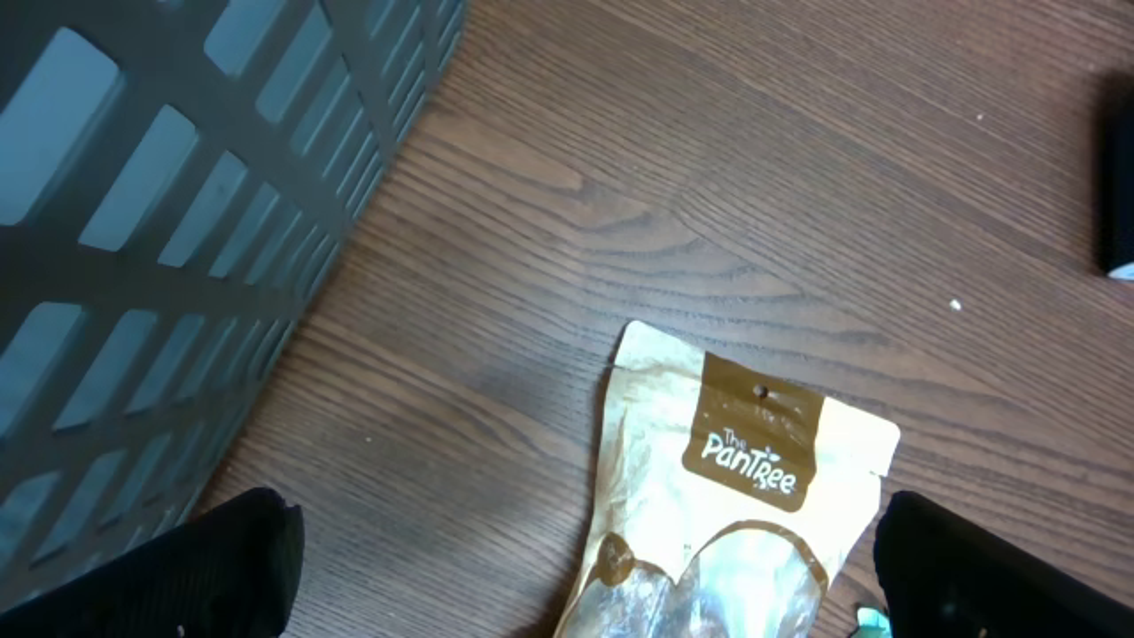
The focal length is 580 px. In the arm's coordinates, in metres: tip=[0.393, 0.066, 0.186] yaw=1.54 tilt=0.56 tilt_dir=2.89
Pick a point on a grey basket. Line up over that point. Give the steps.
Grey basket: at (160, 195)
Spot straight below the gripper: (515, 422)
Error right in the picture ≈ -0.078 m
Error up in the picture ≈ 0.059 m
Picture right, in the arm's axes = (cos(yaw), sin(yaw)) = (cos(1.54), sin(1.54)) = (0.031, 1.000)
Picture up, in the arm's axes = (-sin(yaw), cos(yaw)) = (-1.000, 0.031)
Move = error right × picture right + error up × picture up = -0.078 × (0.031, 1.000) + 0.059 × (-1.000, 0.031) = (-0.061, -0.076) m
Goal = tip + move = (0.393, 0.066) + (-0.061, -0.076) = (0.332, -0.010) m
Length of the move = √((-0.061)² + (-0.076)²) = 0.097 m
Lined up already (within 0.02 m)? 0.097 ≥ 0.02, so no
